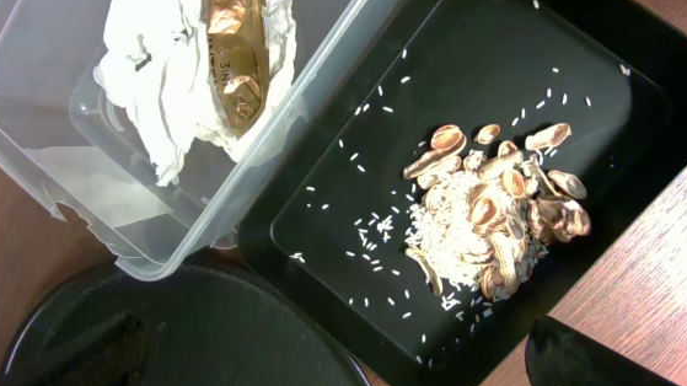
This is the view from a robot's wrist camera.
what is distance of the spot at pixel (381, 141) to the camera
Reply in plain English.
Estimated at 11.4 in.

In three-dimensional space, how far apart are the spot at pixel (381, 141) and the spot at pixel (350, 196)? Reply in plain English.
Estimated: 1.8 in.

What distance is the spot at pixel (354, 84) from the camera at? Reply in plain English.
That's 11.2 in.

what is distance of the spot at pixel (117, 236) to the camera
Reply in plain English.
Somewhere near 8.9 in.

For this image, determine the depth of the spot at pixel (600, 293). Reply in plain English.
Estimated at 10.8 in.

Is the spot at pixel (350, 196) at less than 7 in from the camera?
No

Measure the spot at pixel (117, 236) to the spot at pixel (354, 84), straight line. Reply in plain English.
Straight line: 7.1 in.

